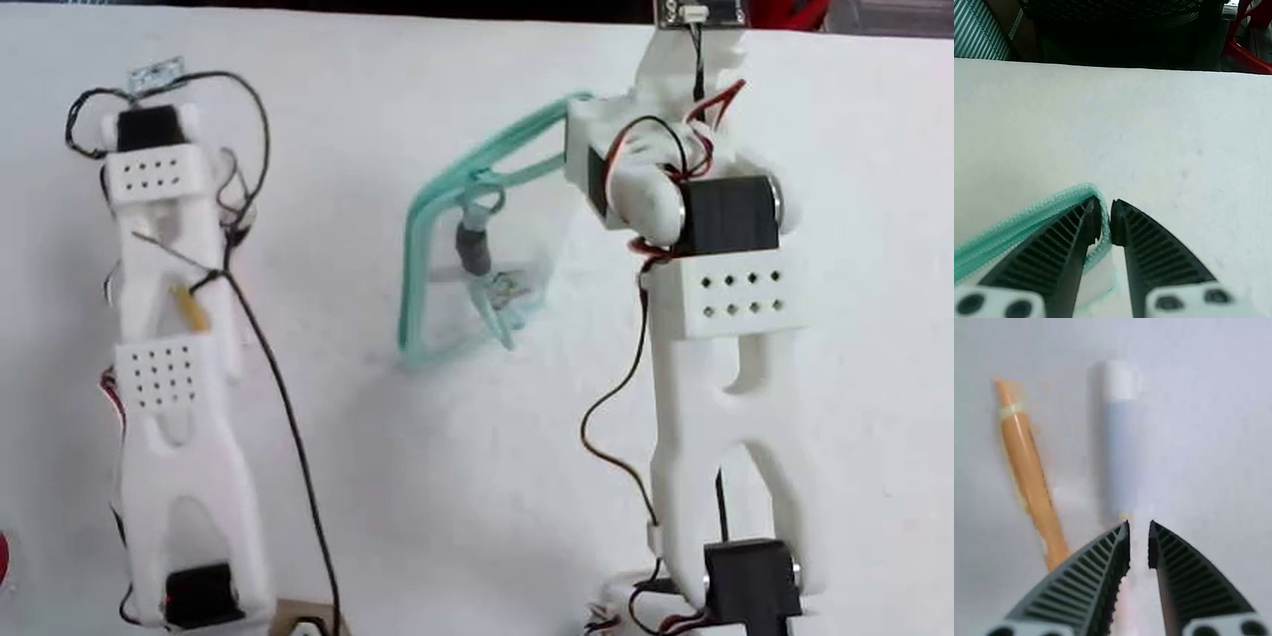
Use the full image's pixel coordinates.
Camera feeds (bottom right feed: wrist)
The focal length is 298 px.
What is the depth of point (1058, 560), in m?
0.16
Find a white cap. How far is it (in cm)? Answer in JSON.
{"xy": [1120, 381], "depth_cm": 13.3}
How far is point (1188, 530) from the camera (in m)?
0.16
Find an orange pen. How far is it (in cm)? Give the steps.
Position in the image: (1030, 484)
Opposite edges: (1013, 478), (1043, 469)
Size in the image = √((1043 - 1013)² + (478 - 469)²) = 31 px
True size ≈ 1.5 cm
Depth = focal length · true size / size in the image = 298 · 1.5 / 31 = 14.4 cm
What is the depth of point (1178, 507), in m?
0.15
